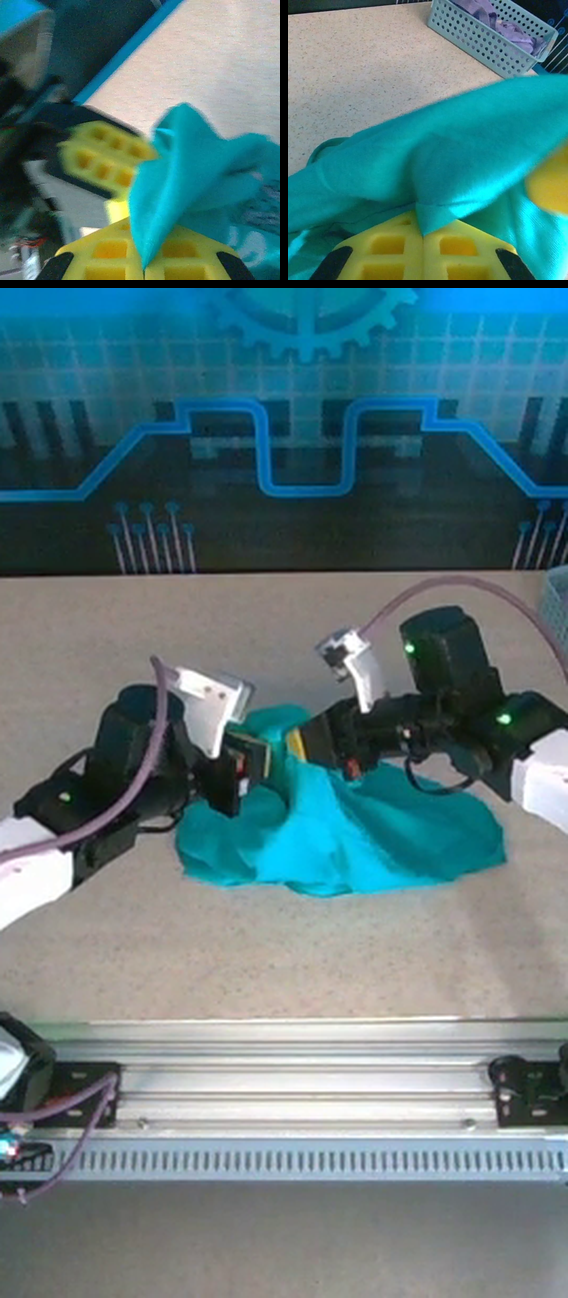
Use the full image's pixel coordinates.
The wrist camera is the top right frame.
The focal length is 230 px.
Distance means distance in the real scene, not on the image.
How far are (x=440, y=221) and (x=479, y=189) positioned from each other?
1.6 cm

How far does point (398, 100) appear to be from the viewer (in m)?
0.411

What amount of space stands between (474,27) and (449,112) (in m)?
0.506

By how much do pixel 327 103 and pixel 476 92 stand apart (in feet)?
1.110

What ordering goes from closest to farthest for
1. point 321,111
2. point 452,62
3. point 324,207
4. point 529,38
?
point 324,207
point 321,111
point 452,62
point 529,38

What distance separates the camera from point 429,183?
0.244 feet

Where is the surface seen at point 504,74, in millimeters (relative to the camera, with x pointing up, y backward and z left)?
(156, -544, -181)

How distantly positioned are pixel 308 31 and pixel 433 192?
1.596 ft

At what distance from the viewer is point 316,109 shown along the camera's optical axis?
13.63 inches

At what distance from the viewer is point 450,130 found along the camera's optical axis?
76mm

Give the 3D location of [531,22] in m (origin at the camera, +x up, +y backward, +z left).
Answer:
(0.316, -0.611, -0.277)

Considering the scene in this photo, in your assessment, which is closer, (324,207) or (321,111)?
(324,207)

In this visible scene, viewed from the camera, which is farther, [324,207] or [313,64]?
[313,64]

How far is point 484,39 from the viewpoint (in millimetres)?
518

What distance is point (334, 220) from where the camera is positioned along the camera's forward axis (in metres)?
0.106

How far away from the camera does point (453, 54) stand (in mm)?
543

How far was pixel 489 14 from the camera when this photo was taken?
50.1 centimetres
